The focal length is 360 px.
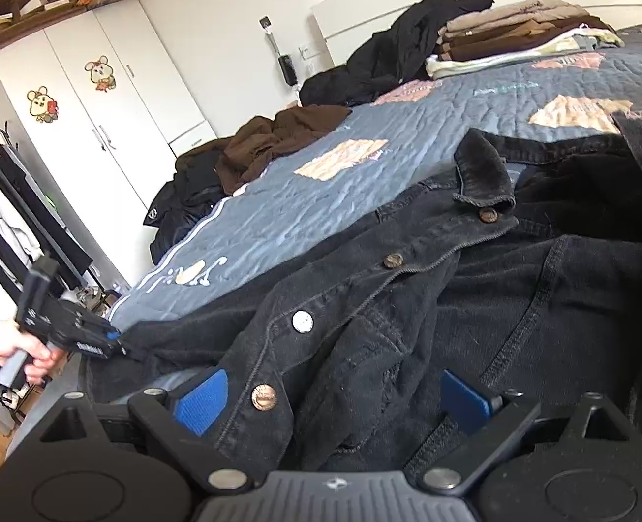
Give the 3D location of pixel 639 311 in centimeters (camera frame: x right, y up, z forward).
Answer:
(22.8, -3.2, 18.7)

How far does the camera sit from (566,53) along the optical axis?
818 millimetres

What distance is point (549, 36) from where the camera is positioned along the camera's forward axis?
33.52 inches

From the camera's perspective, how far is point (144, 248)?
6.280 feet

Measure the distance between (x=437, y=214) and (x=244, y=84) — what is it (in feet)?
6.73

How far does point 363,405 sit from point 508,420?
0.17 metres

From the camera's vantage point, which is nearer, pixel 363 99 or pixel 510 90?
pixel 510 90

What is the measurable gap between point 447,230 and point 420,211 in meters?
0.04

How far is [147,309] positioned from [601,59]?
4.182 feet

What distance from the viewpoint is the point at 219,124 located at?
2.30 metres

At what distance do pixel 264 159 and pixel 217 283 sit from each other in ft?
1.96

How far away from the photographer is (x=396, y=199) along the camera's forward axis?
0.42 meters

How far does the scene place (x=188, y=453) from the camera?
0.203ft

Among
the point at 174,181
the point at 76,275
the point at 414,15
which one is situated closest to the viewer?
the point at 414,15

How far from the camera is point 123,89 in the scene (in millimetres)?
1808

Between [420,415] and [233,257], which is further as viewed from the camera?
[233,257]

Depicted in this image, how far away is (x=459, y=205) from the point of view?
0.35 m

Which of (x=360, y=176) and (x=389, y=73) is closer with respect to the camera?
(x=360, y=176)

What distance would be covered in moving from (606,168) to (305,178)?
59.8 cm

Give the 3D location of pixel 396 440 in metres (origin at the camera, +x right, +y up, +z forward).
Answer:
(0.050, -0.119, 0.221)

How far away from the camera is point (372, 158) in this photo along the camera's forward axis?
695 mm

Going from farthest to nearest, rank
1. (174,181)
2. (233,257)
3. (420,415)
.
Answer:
(174,181), (233,257), (420,415)

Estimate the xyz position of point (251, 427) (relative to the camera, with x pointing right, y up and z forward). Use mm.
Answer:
(-48, -113, 229)
